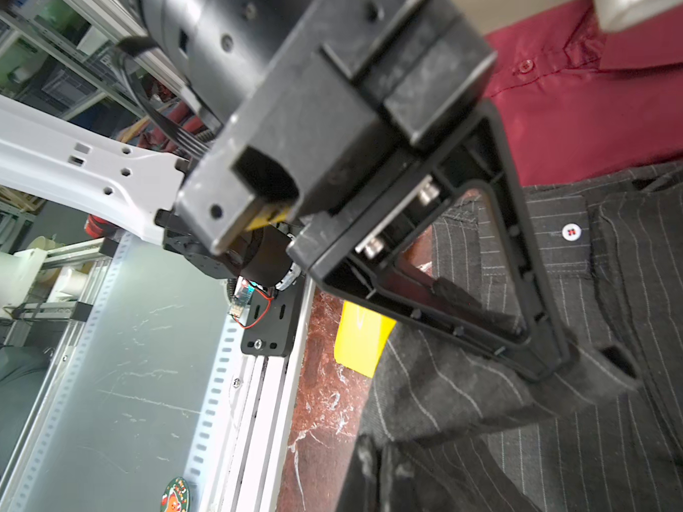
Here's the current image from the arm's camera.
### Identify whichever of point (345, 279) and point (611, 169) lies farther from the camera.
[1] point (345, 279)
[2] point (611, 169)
2

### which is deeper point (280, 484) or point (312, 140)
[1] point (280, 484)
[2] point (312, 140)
1

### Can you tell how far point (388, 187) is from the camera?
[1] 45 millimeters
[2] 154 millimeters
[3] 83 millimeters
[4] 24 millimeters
3

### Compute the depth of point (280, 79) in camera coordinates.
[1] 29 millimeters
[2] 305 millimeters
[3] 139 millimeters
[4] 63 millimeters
4

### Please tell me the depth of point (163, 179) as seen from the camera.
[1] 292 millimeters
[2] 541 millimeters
1

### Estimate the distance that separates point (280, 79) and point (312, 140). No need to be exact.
11 millimeters.

